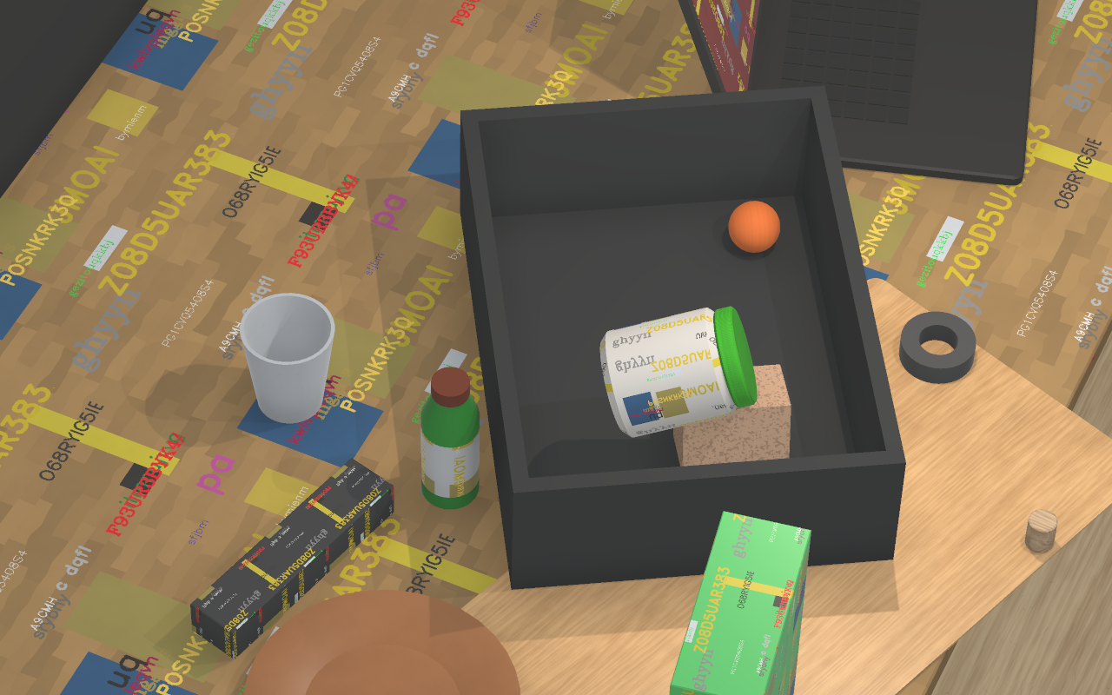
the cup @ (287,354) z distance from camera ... 3.41 m
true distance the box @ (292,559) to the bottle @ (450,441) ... 0.15 m
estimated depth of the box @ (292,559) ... 3.27 m
